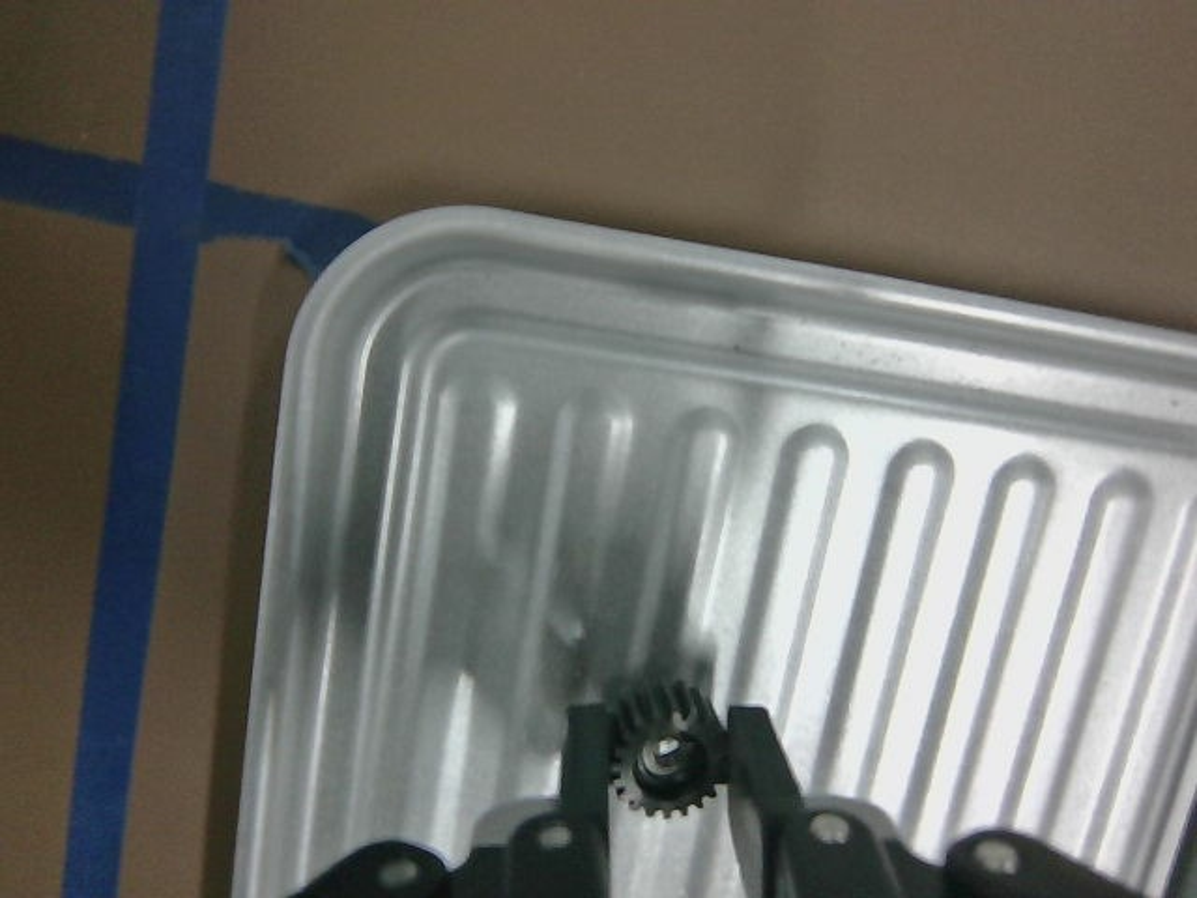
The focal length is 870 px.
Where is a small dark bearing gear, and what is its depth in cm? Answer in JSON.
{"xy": [670, 738], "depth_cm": 15.0}
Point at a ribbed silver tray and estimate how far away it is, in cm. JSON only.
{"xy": [584, 459], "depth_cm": 15.4}
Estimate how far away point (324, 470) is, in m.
0.149
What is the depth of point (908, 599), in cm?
16.4
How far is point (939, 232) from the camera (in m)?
0.154
